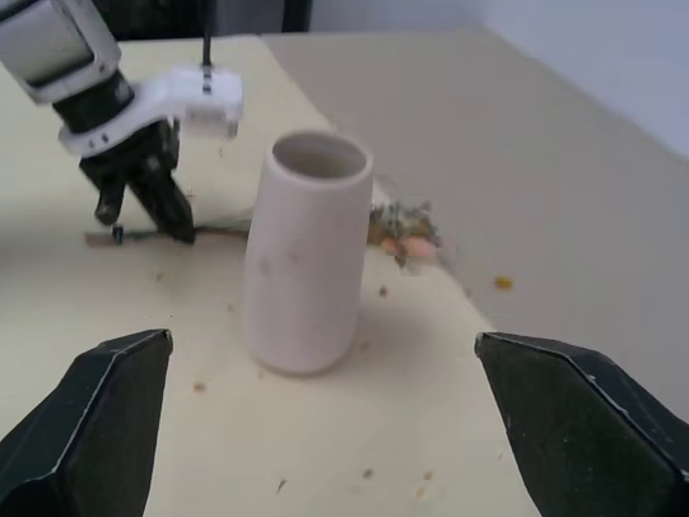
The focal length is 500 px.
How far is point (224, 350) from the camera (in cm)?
33.6
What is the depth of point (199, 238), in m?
0.41
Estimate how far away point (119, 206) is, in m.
0.36
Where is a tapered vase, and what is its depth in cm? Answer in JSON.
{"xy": [312, 257], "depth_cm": 26.6}
